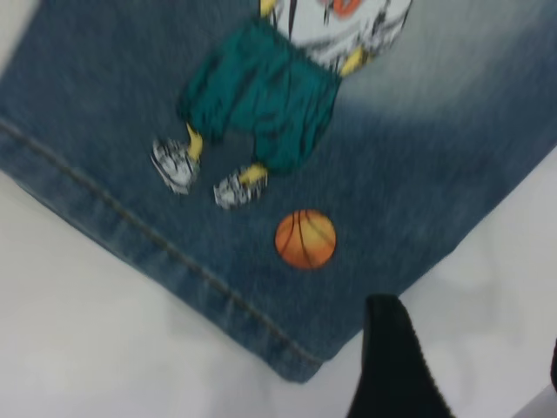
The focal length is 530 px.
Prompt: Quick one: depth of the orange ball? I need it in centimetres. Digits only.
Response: 25

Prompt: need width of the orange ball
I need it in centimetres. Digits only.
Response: 3

